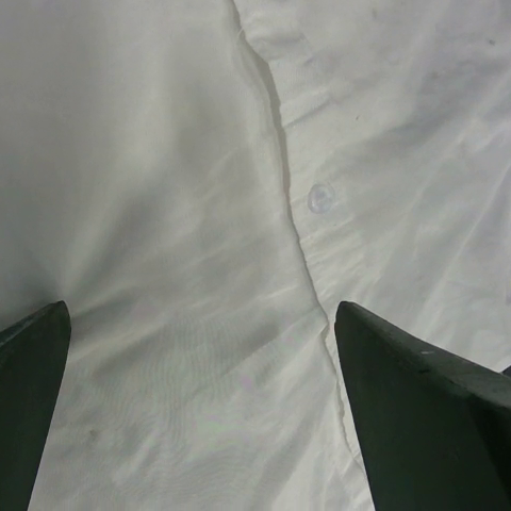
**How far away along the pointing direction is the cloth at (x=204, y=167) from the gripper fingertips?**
Around 4 centimeters to go.

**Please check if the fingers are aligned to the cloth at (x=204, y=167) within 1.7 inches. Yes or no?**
Yes

